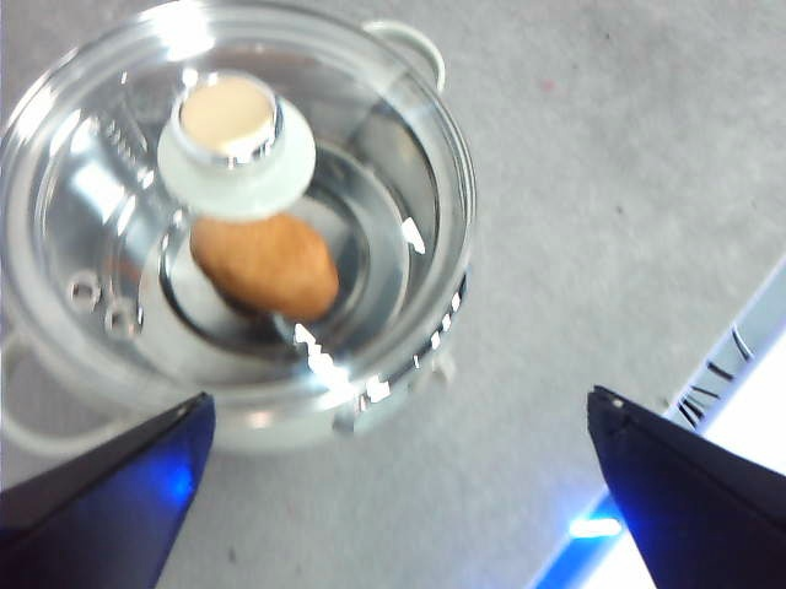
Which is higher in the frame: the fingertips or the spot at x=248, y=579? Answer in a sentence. The fingertips are higher in the frame.
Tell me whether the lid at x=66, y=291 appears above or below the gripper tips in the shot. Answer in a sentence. In the shot, the lid at x=66, y=291 is above the gripper tips.
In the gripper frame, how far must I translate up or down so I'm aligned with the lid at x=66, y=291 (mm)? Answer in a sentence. Move the gripper 24 mm down.
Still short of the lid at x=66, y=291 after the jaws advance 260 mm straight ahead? no
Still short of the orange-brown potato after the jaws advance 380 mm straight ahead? no
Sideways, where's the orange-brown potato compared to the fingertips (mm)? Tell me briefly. 72 mm to the left, approximately.
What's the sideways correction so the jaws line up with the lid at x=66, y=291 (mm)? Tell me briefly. Just about 166 mm to the left.
